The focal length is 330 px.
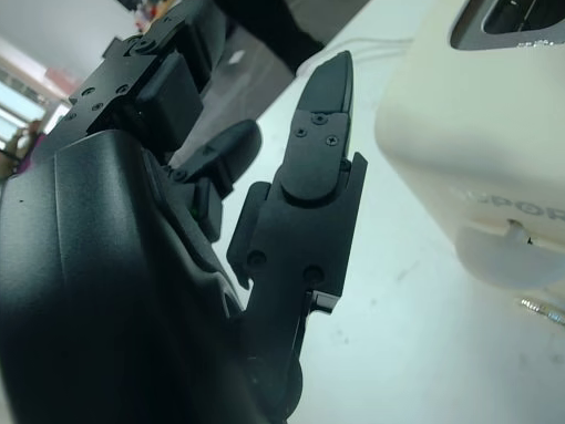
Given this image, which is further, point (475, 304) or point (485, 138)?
point (475, 304)

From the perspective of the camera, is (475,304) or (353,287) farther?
(353,287)

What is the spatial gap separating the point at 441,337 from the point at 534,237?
126 mm

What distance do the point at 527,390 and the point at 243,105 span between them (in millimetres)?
2329

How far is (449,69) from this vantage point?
0.129 meters

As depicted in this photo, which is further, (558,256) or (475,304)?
(475,304)

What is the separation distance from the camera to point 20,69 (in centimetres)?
307.0

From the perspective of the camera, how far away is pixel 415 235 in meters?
0.265

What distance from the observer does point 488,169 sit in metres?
0.107

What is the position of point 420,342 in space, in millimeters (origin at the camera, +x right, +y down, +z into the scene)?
(91, 87, 227)

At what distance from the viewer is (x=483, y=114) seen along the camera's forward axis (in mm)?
112

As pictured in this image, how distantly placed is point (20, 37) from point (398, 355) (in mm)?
4240

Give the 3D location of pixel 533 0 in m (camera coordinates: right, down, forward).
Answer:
(0.105, -0.089, 0.148)

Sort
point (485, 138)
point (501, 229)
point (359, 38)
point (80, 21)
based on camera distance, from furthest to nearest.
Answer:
1. point (80, 21)
2. point (359, 38)
3. point (501, 229)
4. point (485, 138)

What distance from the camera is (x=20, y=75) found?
309.7cm

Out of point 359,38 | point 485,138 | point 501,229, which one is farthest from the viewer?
point 359,38

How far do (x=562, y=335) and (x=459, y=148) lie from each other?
0.491 feet

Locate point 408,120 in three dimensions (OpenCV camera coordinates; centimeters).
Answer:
(4.7, -3.5, 13.0)

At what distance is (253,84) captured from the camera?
7.725 feet

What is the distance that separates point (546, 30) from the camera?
11.6cm

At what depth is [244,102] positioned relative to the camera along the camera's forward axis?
2.323 metres
